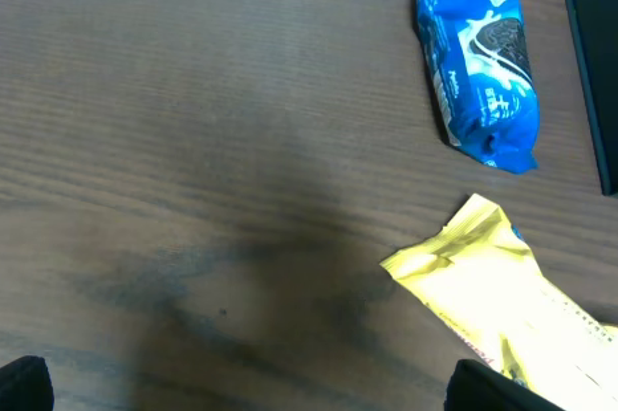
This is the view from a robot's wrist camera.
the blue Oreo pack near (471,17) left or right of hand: Right.
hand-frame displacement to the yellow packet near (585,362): 134 mm right; 48 mm down; 56 mm forward.
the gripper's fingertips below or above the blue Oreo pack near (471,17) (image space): Below.
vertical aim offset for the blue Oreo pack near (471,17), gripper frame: 73 mm up.
